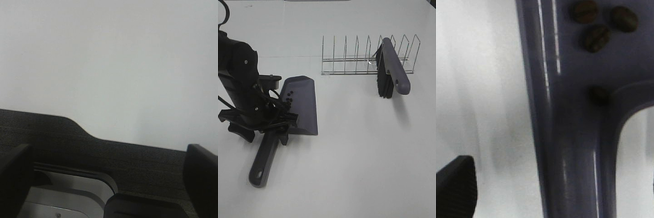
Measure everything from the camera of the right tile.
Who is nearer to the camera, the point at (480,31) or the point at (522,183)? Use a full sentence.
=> Between the point at (522,183) and the point at (480,31), the nearer to the camera turns out to be the point at (480,31).
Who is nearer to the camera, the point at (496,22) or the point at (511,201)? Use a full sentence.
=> Between the point at (511,201) and the point at (496,22), the nearer to the camera turns out to be the point at (496,22).
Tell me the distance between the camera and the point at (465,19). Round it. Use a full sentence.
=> The z-distance from the camera to the point at (465,19) is 12cm.
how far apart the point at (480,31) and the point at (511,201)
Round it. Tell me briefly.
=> Straight-line distance, the point at (480,31) to the point at (511,201): 8cm.
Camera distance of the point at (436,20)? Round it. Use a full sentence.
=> The distance from the camera to the point at (436,20) comes out to 12cm.
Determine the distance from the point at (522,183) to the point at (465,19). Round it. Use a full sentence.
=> From the point at (522,183) to the point at (465,19) it is 8cm.
